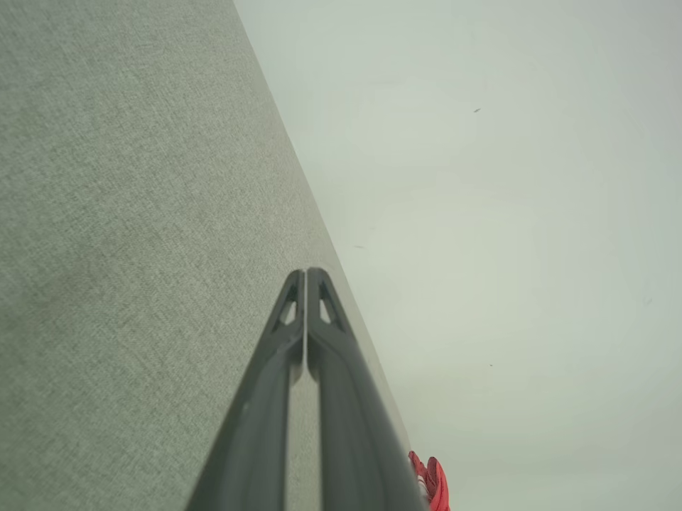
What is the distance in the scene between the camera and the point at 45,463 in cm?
11.0

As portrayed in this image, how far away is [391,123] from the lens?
57.5 centimetres

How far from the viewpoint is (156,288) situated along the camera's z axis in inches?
6.97

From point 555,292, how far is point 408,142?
1.389 feet

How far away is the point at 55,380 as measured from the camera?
4.72 inches

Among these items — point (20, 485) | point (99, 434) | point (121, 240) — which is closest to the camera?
point (20, 485)

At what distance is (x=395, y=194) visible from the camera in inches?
24.81

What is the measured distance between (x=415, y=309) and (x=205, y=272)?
59.1 cm

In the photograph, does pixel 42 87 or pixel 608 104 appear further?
pixel 608 104

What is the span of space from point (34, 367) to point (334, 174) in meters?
0.54

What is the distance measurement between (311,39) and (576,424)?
988 millimetres

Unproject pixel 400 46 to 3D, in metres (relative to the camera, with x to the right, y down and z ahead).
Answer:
(0.086, -0.306, 0.524)

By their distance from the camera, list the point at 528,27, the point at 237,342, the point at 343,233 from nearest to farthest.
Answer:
the point at 237,342, the point at 528,27, the point at 343,233

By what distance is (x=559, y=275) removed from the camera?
696 mm

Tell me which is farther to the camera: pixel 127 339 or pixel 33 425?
pixel 127 339

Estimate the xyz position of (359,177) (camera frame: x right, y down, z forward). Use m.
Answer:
(0.032, -0.137, 0.616)

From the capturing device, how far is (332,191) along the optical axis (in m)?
0.63

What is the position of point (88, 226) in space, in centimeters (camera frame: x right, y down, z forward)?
(-11.8, -1.4, 14.8)

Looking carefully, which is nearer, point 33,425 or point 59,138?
point 33,425

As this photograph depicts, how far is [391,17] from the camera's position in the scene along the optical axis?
1.664 ft

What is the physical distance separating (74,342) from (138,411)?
0.152 ft

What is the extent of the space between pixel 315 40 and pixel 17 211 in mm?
509

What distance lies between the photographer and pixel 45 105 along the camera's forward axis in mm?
140
